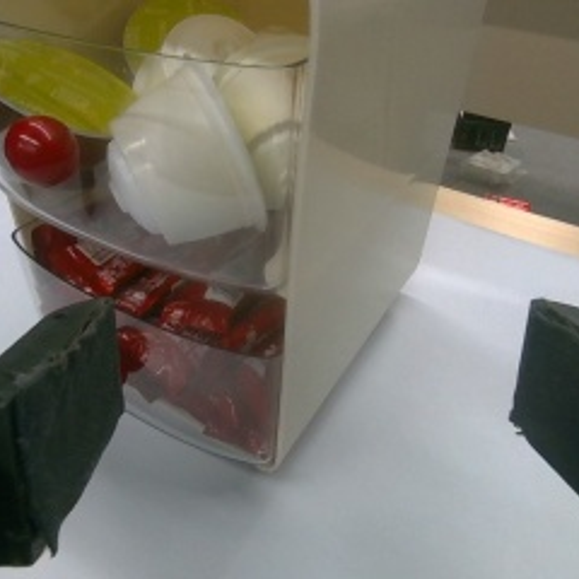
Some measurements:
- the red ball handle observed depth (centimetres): 12.5
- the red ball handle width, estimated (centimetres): 1.7
